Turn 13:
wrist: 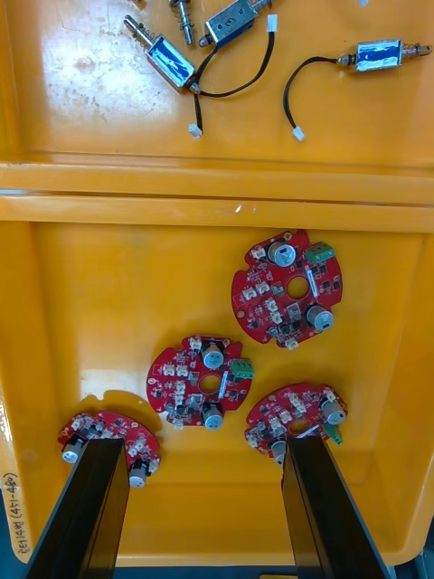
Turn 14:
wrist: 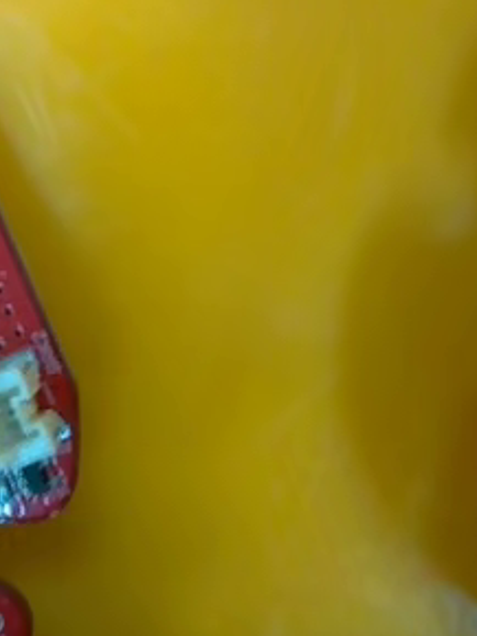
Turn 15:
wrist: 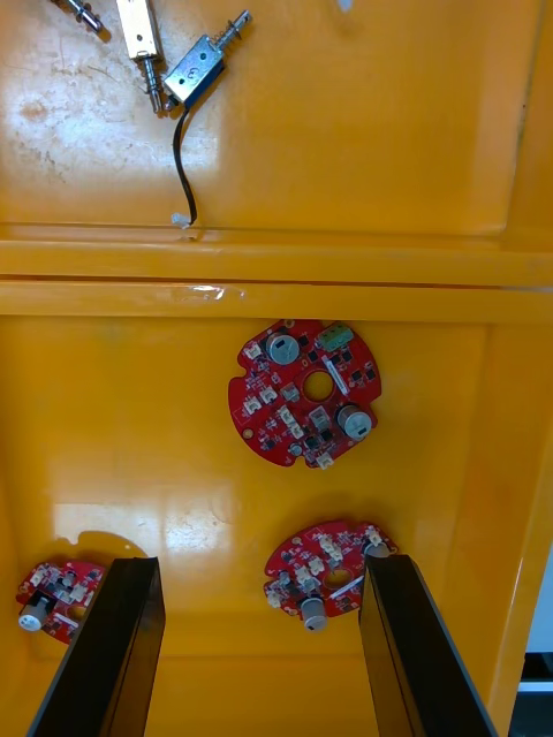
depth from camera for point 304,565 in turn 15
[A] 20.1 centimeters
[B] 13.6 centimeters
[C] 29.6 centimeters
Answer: C
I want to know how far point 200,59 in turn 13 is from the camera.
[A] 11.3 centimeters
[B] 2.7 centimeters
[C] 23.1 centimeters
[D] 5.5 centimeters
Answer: C
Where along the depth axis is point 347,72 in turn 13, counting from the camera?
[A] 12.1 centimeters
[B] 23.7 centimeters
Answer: B
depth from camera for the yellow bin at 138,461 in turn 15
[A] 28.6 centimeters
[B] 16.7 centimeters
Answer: A
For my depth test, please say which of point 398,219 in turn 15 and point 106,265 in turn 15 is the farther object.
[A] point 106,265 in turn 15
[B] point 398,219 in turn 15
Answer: B
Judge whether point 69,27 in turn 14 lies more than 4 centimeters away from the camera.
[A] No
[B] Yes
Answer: B
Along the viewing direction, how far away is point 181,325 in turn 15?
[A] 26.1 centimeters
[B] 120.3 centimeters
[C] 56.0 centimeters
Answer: A
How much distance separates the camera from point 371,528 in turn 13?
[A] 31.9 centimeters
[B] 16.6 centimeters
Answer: A
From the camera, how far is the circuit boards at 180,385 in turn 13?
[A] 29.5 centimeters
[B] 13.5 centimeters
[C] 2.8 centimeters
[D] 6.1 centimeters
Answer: A
